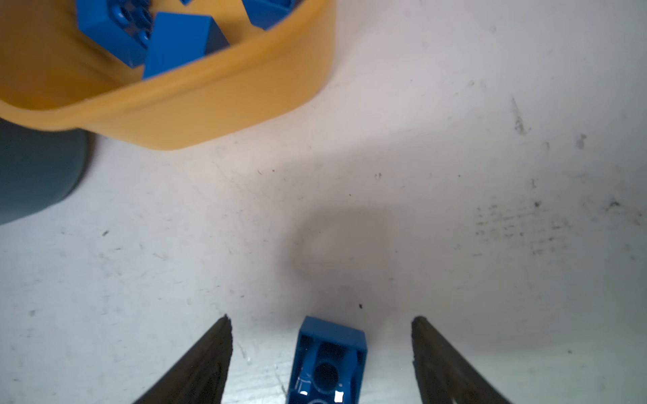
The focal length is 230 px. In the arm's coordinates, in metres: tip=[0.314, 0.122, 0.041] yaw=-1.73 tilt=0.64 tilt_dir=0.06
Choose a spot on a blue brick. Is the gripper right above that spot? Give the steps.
Blue brick: pixel (111, 21)
Spot straight below the gripper: (329, 304)
Gap right in the image ≈ -0.117 m
Gap up in the image ≈ 0.146 m
Image right, in the arm's axes = (cos(yaw), sin(yaw)) = (cos(-1.73), sin(-1.73)) = (-0.159, -0.987)
Image up, in the arm's axes = (-sin(yaw), cos(yaw)) = (0.987, -0.159)
Move = gap right · image right + gap up · image up = -0.117 · (-0.159, -0.987) + 0.146 · (0.987, -0.159) = (0.163, 0.092) m
Goal = tip + move = (0.314, 0.122) + (0.163, 0.092) = (0.477, 0.214) m
Distance to move = √(0.163² + 0.092²) = 0.187 m
Lined up (within 0.02 m)? 0.187 ≥ 0.02, so no
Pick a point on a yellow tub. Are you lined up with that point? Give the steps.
Yellow tub: pixel (68, 86)
Spot straight below the gripper: (329, 304)
Gap right in the image ≈ -0.132 m
Gap up in the image ≈ 0.108 m
Image right, in the arm's axes = (cos(yaw), sin(yaw)) = (cos(-1.73), sin(-1.73)) = (-0.159, -0.987)
Image up, in the arm's axes = (-sin(yaw), cos(yaw)) = (0.987, -0.159)
Move = gap right · image right + gap up · image up = -0.132 · (-0.159, -0.987) + 0.108 · (0.987, -0.159) = (0.128, 0.113) m
Goal = tip + move = (0.314, 0.122) + (0.128, 0.113) = (0.442, 0.235) m
Distance to move = √(0.128² + 0.113²) = 0.171 m
Lined up (within 0.02 m)? 0.171 ≥ 0.02, so no
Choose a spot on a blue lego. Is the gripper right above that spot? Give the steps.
Blue lego: pixel (331, 345)
Spot straight below the gripper: (329, 304)
Gap right in the image ≈ 0.003 m
Gap up in the image ≈ -0.013 m
Image right, in the arm's axes = (cos(yaw), sin(yaw)) = (cos(-1.73), sin(-1.73)) = (-0.159, -0.987)
Image up, in the arm's axes = (-sin(yaw), cos(yaw)) = (0.987, -0.159)
Move = gap right · image right + gap up · image up = 0.003 · (-0.159, -0.987) + (-0.013) · (0.987, -0.159) = (-0.013, -0.001) m
Goal = tip + move = (0.314, 0.122) + (-0.013, -0.001) = (0.301, 0.121) m
Distance to move = √((-0.013)² + (-0.001)²) = 0.013 m
Lined up (within 0.02 m)? 0.013 < 0.02, so yes
